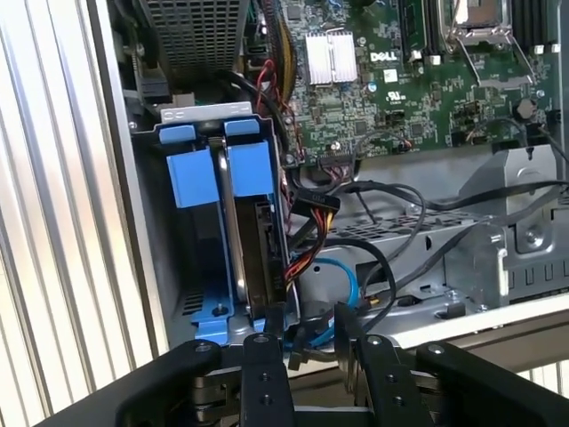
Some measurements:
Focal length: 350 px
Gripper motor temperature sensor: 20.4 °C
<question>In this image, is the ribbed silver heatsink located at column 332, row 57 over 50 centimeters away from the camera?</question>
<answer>nope</answer>
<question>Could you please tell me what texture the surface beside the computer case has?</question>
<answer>Parallel ridges</answer>
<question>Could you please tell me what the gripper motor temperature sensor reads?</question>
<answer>The gripper motor temperature sensor reads 20.4 °C.</answer>
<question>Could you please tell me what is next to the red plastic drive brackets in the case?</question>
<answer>The plastic drive brackets are blue, not red, and there are dark cables next to them.</answer>
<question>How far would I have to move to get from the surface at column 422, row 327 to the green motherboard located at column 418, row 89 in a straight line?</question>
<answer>24.4 centimeters</answer>
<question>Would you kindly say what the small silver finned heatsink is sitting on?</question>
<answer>The small silver finned heatsink is on the green circuit board.</answer>
